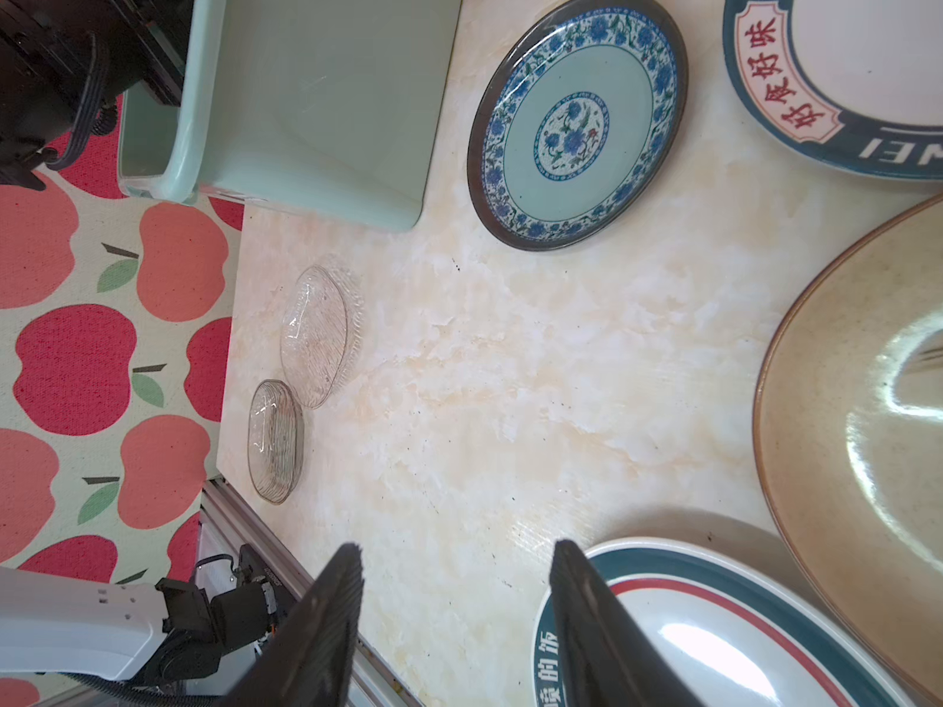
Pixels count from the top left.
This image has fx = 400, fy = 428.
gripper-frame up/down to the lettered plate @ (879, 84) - up: 10.2 centimetres
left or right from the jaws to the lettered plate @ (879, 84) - right
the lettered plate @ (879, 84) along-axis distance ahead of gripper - 13.5 centimetres
